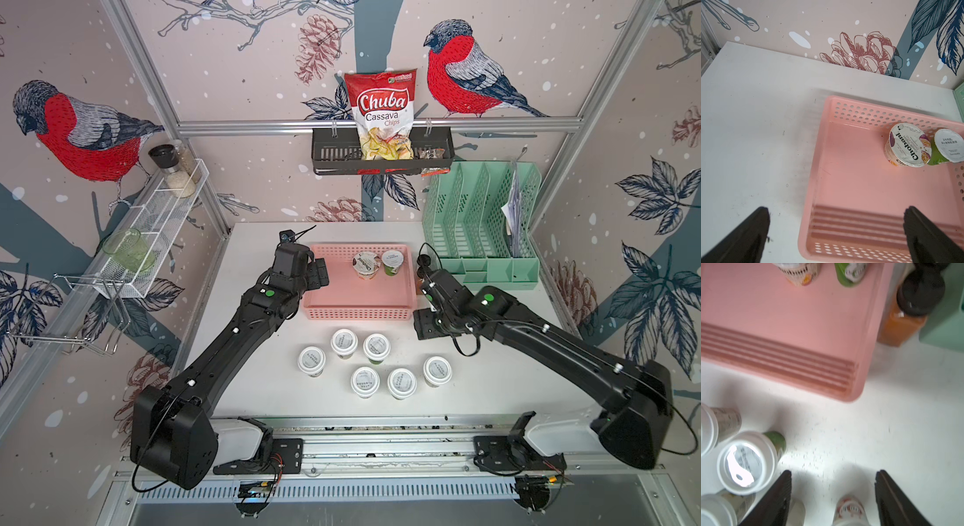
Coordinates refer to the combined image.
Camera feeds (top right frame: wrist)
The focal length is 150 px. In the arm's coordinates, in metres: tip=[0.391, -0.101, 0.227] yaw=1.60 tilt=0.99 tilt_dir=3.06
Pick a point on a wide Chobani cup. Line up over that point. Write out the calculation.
Wide Chobani cup: at (909, 148)
Where the gripper would land: (818, 215)
Gap right in the image ≈ 0.178 m
Gap up in the image ≈ 0.115 m
Image right, in the arm's axes = (cos(yaw), sin(yaw)) = (cos(1.60), sin(1.60)) = (-0.029, 1.000)
Image up, in the arm's axes = (-sin(yaw), cos(yaw)) = (-1.000, -0.029)
Move = gap right * image right + gap up * image up = 0.178 * (-0.029, 1.000) + 0.115 * (-1.000, -0.029) = (-0.120, 0.175) m
Goal = tip + move = (0.391, -0.101) + (-0.120, 0.175) = (0.271, 0.074) m
Length of the move = sqrt((-0.120)^2 + 0.175^2) = 0.212 m
Lined up already (within 0.02 m)? 0.212 >= 0.02, so no
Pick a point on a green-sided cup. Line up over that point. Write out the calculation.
Green-sided cup: at (950, 146)
Where the gripper would land: (818, 215)
Gap right in the image ≈ 0.268 m
Gap up in the image ≈ 0.119 m
Image right, in the arm's axes = (cos(yaw), sin(yaw)) = (cos(1.60), sin(1.60)) = (-0.029, 1.000)
Image up, in the arm's axes = (-sin(yaw), cos(yaw)) = (-1.000, -0.029)
Move = gap right * image right + gap up * image up = 0.268 * (-0.029, 1.000) + 0.119 * (-1.000, -0.029) = (-0.127, 0.265) m
Goal = tip + move = (0.391, -0.101) + (-0.127, 0.265) = (0.264, 0.164) m
Length of the move = sqrt((-0.127)^2 + 0.265^2) = 0.294 m
Lined up already (within 0.02 m)? 0.294 >= 0.02, so no
